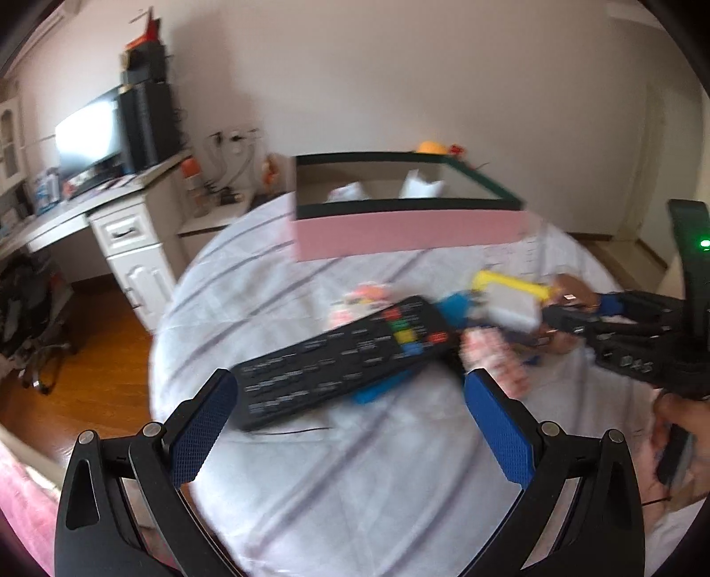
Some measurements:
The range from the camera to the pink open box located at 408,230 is 27.1 centimeters.
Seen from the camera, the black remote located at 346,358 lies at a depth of 15.3 centimeters.
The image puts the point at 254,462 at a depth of 12.3 centimeters.
